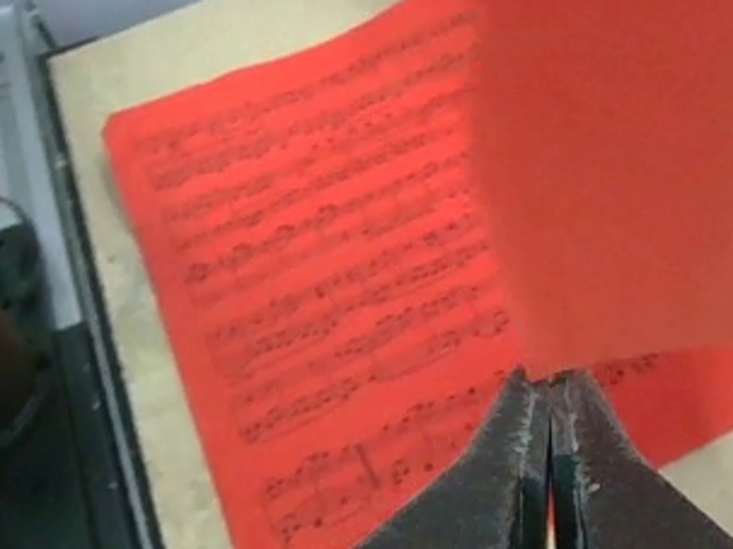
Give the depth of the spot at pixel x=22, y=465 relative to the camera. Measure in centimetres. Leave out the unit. 42.5
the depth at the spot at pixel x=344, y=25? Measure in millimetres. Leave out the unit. 576
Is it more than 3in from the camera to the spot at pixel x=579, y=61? yes
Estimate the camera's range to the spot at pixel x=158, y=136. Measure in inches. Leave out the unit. 20.9
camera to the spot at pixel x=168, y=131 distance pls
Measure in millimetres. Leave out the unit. 532
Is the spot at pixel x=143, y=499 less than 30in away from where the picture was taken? yes
